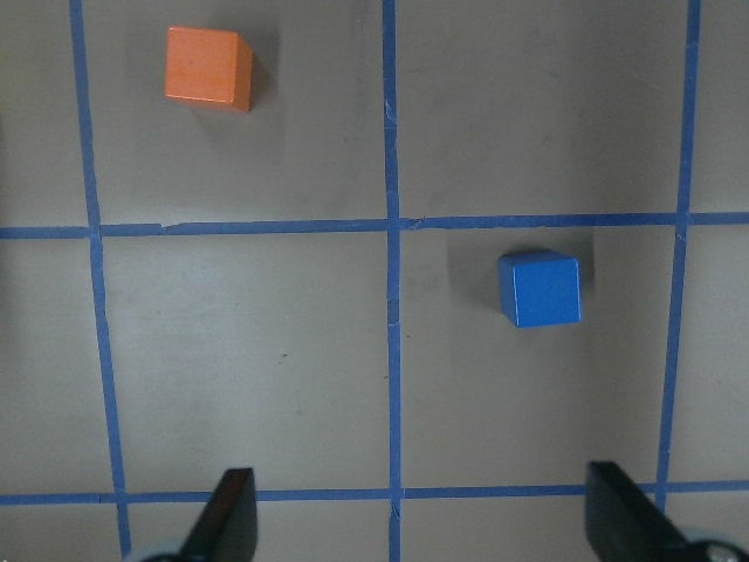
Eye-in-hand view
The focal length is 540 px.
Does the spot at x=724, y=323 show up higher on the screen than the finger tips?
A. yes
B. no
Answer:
A.
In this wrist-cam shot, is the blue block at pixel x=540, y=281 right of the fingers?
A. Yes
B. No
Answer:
A.
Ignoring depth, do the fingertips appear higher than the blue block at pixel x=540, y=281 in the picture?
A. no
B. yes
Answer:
A.
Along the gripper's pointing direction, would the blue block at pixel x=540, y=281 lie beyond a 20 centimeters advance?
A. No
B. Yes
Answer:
B.
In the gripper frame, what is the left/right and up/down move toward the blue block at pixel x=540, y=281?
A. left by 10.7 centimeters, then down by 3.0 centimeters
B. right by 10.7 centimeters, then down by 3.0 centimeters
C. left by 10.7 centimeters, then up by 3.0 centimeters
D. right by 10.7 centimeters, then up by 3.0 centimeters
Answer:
D.
